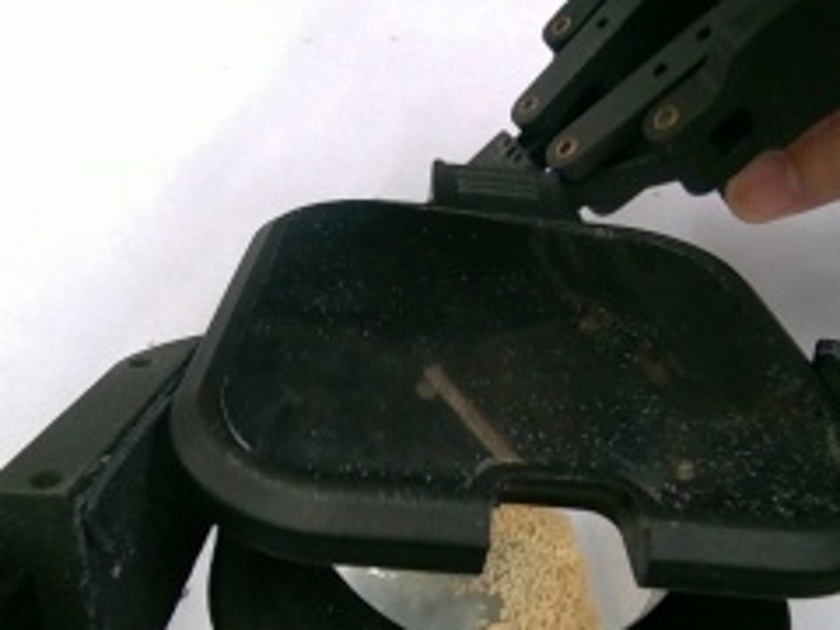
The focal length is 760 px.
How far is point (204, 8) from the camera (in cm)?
30.9
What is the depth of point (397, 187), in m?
0.260
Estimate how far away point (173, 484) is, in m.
0.085
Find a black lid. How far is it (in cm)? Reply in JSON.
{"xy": [456, 362], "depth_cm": 8.5}
